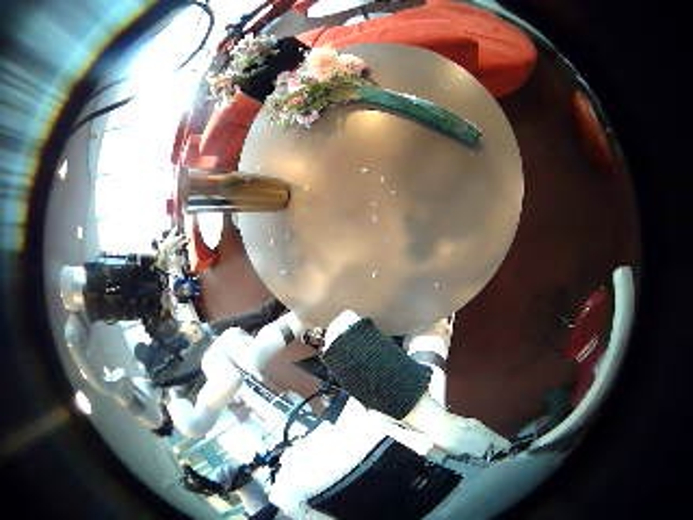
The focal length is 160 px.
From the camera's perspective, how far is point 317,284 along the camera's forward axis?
1.544 feet

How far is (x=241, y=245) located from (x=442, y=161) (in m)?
2.391

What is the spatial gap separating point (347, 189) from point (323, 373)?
1.800ft

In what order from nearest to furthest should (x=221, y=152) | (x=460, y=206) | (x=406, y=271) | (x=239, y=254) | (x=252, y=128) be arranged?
(x=460, y=206), (x=406, y=271), (x=252, y=128), (x=221, y=152), (x=239, y=254)

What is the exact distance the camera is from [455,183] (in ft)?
0.835

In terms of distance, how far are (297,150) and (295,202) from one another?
15.4 centimetres

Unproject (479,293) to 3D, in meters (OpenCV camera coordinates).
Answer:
(0.911, 0.246, 0.860)

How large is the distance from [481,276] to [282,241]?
53.4 cm

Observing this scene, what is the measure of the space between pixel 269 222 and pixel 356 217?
12.38 inches

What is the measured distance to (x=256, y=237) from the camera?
57.2cm

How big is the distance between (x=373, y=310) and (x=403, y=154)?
36.6cm

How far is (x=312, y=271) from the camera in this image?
1.535 feet

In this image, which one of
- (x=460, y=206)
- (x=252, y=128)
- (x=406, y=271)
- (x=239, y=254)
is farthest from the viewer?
(x=239, y=254)

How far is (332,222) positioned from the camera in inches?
15.92

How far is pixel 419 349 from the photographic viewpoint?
1.028ft

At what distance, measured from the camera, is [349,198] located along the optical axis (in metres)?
0.369

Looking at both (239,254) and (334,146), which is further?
(239,254)

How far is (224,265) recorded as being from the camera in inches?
96.69

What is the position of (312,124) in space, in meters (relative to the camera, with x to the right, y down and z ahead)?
(-0.079, -0.365, 0.372)

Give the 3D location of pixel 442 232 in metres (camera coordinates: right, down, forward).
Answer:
(0.198, -0.046, 0.287)

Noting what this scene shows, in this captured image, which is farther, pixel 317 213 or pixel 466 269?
pixel 317 213

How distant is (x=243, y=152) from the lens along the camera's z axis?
538 mm
